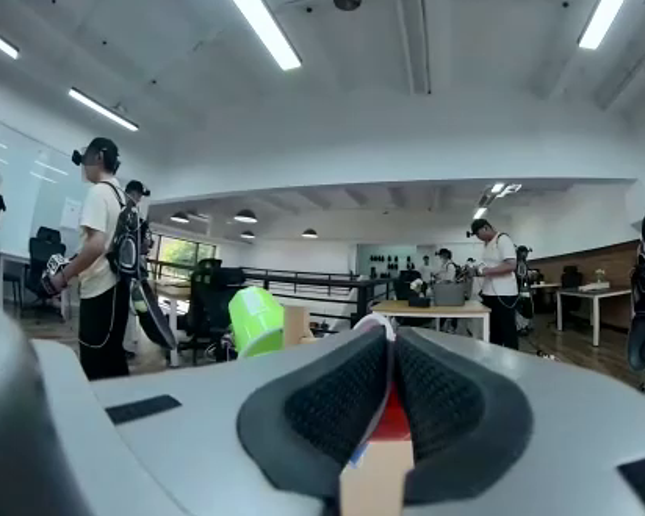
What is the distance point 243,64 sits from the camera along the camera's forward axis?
9.366ft

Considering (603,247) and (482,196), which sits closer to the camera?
(603,247)

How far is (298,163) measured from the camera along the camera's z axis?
3.272 metres

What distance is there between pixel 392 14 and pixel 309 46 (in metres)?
1.152

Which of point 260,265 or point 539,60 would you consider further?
point 260,265

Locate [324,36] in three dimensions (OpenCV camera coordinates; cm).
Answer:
(-14.7, -261.7, 214.7)

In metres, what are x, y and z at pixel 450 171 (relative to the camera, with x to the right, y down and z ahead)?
(1.494, -1.017, 2.397)

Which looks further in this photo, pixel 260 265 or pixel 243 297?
pixel 260 265

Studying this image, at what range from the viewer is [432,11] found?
1376 millimetres

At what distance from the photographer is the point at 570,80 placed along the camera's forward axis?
4.491 feet

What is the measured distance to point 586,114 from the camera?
1.502 metres

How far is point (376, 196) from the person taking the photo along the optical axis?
16.155 ft

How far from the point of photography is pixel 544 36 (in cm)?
111.0

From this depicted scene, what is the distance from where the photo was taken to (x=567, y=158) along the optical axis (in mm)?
1706

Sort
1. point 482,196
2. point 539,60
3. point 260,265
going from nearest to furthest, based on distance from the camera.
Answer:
point 539,60, point 482,196, point 260,265

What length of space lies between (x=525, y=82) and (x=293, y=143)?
3.530 metres

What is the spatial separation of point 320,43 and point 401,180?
6.796ft

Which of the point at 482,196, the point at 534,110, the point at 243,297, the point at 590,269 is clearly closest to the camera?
the point at 243,297

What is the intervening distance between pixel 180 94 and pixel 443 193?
220.62 inches

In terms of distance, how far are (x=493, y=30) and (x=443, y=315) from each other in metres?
3.191

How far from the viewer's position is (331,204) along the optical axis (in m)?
5.196

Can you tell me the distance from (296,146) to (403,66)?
1.897 m

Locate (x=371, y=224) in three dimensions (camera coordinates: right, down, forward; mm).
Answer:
(1094, -745, 5237)
